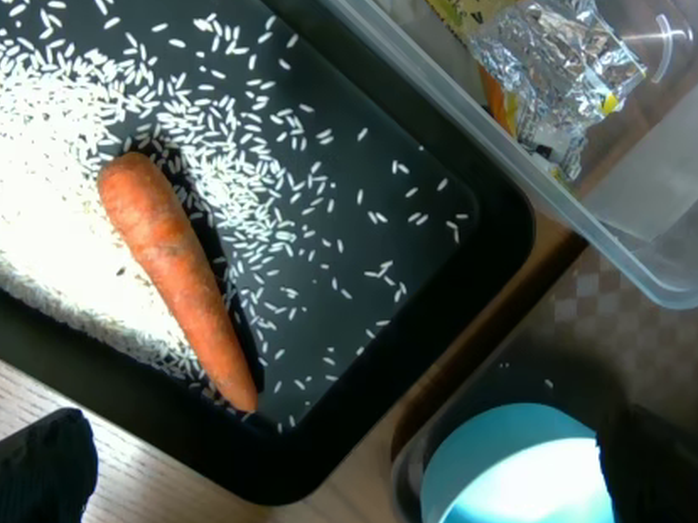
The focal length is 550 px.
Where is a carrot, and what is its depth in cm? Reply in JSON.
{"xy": [142, 204], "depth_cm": 22.1}
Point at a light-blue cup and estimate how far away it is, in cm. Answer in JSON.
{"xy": [513, 485], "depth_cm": 30.8}
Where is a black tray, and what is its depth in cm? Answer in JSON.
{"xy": [268, 466], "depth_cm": 27.7}
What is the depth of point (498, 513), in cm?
30.7
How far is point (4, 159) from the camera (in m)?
0.23
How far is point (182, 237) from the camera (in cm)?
23.2
